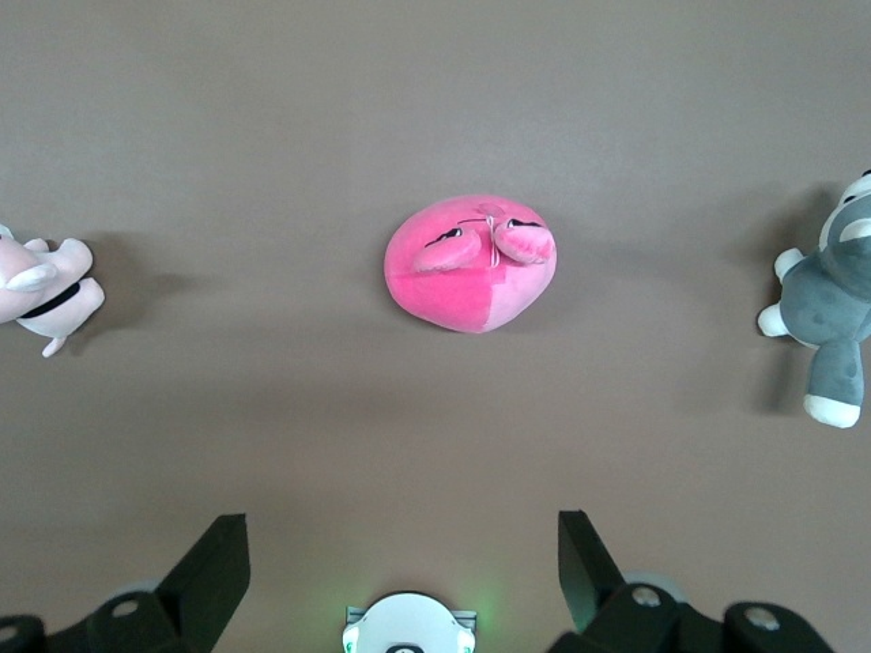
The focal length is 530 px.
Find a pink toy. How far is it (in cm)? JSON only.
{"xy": [471, 268], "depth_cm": 51.2}
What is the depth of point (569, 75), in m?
0.619
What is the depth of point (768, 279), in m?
0.660
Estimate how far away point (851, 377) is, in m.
0.574
